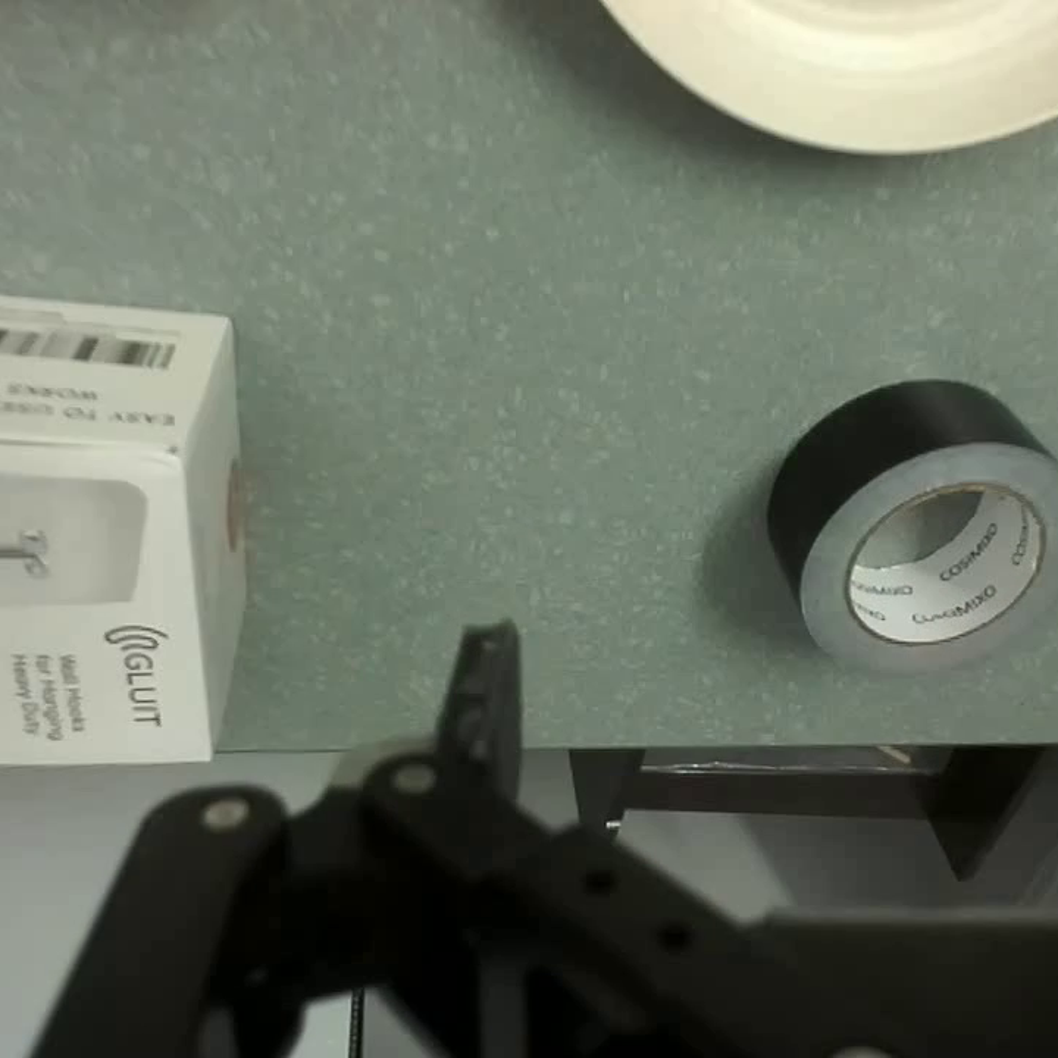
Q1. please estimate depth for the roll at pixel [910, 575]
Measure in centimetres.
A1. 48.1 centimetres

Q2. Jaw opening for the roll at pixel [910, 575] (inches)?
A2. 4.2 inches

